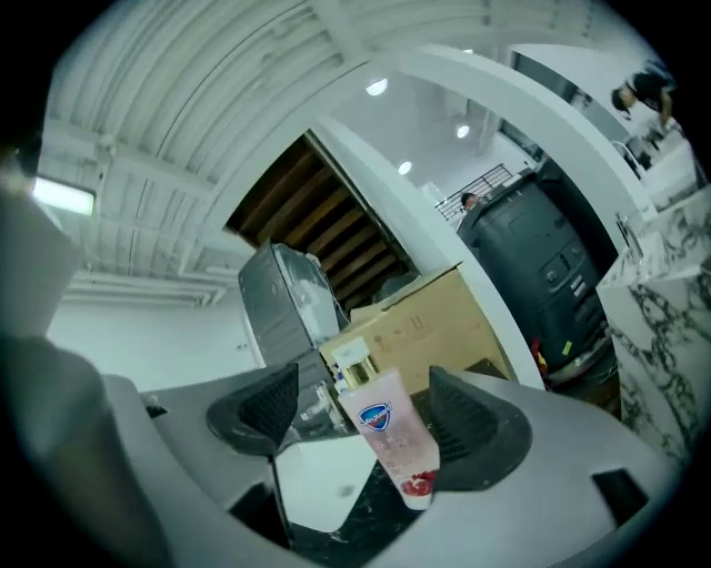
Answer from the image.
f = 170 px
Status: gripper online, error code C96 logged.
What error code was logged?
C96
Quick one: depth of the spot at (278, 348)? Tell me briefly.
96.7 centimeters or so.
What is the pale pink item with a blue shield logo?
A Safeguard squeeze tube
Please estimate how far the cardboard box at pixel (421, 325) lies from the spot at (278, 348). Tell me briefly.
Around 92.3 centimeters, point to point.
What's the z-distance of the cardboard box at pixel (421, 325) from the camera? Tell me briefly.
41.7 centimeters or so.
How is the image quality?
The image is somewhat soft, with strong fisheye distortion and dark corners.
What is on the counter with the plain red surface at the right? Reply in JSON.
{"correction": "The counter at the right isn't plain red; it is white with dark marble-like veining.", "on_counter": "a faucet"}
